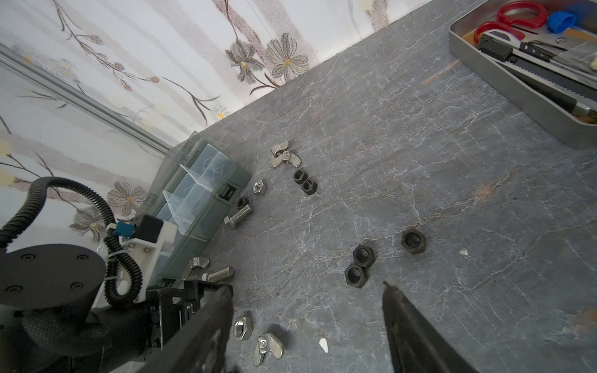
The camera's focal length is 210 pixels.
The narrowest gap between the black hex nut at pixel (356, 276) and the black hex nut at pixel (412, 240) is 5 cm.
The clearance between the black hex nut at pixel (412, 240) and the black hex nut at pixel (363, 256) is 3 cm.
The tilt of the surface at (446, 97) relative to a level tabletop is 0 deg.
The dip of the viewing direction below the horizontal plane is 45 deg.
